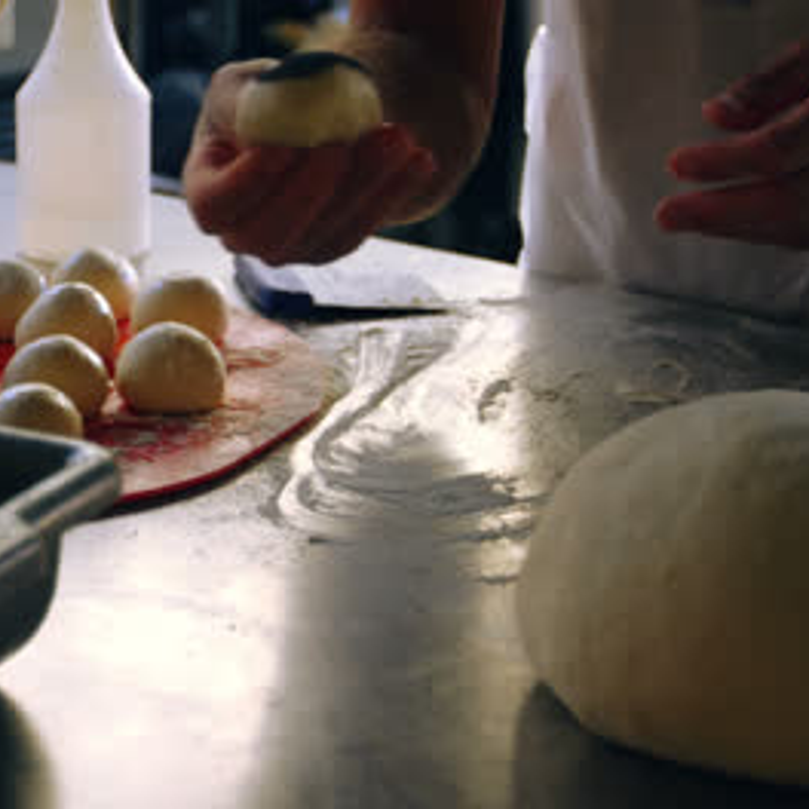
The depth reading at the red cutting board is 95.8 centimetres.
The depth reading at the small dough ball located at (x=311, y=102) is 96.8 centimetres.
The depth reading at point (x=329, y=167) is 95.1 centimetres.
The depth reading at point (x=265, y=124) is 97.9 centimetres.
